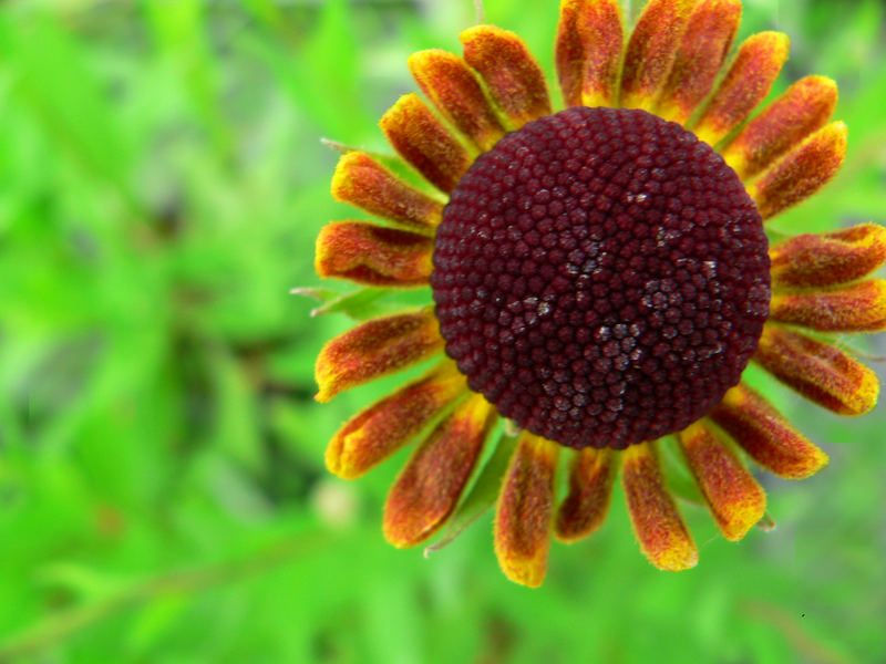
Next, the distance between the orange petal near (436, 475) and pixel (608, 180). Reply in plain English. -> Approximately 0.019 m.
How far from the green leaf near (478, 494) is the red-tipped petal near (526, 511)? Reply in plain English. -> Roughly 0.004 m.
How far from the camera would you say pixel (608, 180) is? Reply in plain English. -> Around 0.068 m.
Let me know the depth of the orange petal near (436, 475). Reply in plain English. -> Its depth is about 0.073 m.
